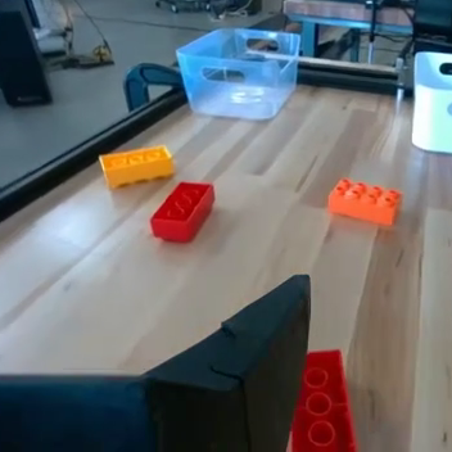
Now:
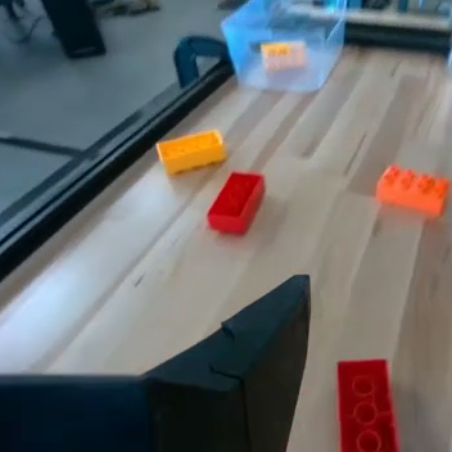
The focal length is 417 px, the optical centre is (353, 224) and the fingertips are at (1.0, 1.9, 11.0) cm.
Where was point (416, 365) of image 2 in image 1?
[372, 359]
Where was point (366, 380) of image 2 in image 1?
[320, 371]
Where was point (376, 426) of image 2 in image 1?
[330, 417]
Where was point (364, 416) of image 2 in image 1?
[317, 407]
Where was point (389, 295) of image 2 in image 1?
[343, 296]
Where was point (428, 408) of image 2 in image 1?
[385, 403]
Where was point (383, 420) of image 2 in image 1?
[337, 411]
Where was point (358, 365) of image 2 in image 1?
[311, 355]
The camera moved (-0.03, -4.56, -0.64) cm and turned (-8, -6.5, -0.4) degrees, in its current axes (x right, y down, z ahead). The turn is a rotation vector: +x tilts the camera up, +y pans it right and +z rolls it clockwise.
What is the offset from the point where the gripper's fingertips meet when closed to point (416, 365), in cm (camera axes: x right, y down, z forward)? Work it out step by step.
Match in image 1: (372, 359)
Lens distortion: small
With the camera's turn undone = (372, 359) rotated by (8, 6.5, 0.4) degrees = (418, 298)
Shift in y = 298 − 365 = -67 px
Pixels from centre = 298 − 224 = 74 px
Depth = (focal length × move down − pixels from centre × move ahead) / shift = (417 × (-4.56) − 74 × (-0.64)) / (-67) = (-1901.52 − (-47.36)) / (-67) = -1854.16 / (-67) = 27.7 cm
Right of the camera = (x − centre x) × depth / focal length = (416 − 353) × 27.7 / 417 = 4.2 cm
Down from the camera = (y − centre y) × depth / focal length = (365 − 224) × 27.7 / 417 = 9.4 cm
From the fingertips = (right, down, depth) − fingertips = (4.2, 9.4, 27.7) − (1.0, 1.9, 11.0) = (3.2, 7.5, 16.7) cm
If I closed now, would that point be between the fingertips? no
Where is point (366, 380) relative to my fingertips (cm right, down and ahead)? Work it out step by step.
Match in image 1: (320, 371)
Lens distortion: small
With the camera's turn undone = (320, 371) rotated by (8, 6.5, 0.4) degrees = (367, 308)
Shift in y = 308 − 380 = -72 px
Pixels from centre = 308 − 224 = 84 px
Depth = (focal length × move down − pixels from centre × move ahead) / shift = (417 × (-4.56) − 84 × (-0.64)) / (-72) = (-1901.52 − (-53.76)) / (-72) = -1847.76 / (-72) = 25.7 cm
Right of the camera = (x − centre x) × depth / focal length = (366 − 353) × 25.7 / 417 = 0.8 cm
Down from the camera = (y − centre y) × depth / focal length = (380 − 224) × 25.7 / 417 = 9.6 cm
From the fingertips = (right, down, depth) − fingertips = (0.8, 9.6, 25.7) − (1.0, 1.9, 11.0) = (-0.2, 7.7, 14.7) cm
If I closed now, would that point be between the fingertips? no
